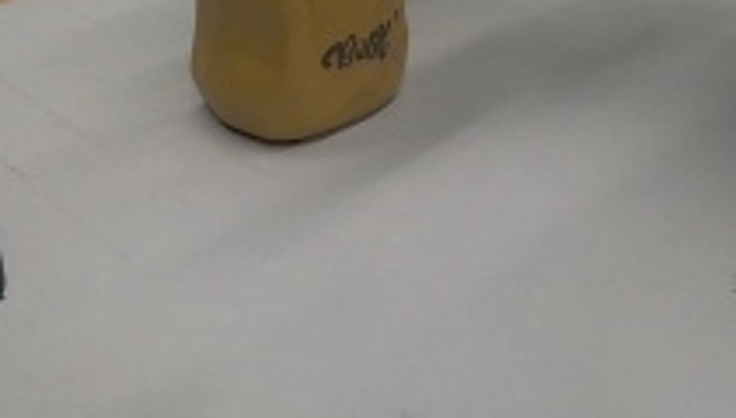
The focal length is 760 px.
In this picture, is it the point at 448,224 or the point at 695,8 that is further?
the point at 695,8

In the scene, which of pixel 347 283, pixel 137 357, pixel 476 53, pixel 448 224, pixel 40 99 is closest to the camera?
pixel 137 357

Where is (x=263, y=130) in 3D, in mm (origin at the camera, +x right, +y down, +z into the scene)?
(-38, -28, 271)

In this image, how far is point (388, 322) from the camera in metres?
0.206

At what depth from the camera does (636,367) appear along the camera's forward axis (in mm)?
197

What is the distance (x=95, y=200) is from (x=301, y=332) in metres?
0.093

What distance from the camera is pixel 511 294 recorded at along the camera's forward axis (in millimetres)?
216

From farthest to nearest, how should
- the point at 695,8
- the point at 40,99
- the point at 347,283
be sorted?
1. the point at 695,8
2. the point at 40,99
3. the point at 347,283

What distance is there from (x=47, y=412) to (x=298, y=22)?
14.2 centimetres

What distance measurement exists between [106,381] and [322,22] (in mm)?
134

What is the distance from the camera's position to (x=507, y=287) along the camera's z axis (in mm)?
219

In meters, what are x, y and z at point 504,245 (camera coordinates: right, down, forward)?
(0.041, 0.011, 0.234)

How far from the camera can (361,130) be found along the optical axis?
0.287m

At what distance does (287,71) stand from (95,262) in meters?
0.090

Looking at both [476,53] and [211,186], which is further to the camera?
[476,53]

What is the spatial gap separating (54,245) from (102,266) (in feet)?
0.066

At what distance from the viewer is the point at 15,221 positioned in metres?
0.237

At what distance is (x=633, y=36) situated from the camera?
1.194 feet

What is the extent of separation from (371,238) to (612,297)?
72mm

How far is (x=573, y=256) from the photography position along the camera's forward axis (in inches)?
9.11

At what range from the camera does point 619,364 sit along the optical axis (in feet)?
0.647

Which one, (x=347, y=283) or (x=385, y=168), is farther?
(x=385, y=168)

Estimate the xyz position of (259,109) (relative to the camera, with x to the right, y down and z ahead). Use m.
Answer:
(-0.038, -0.035, 0.266)
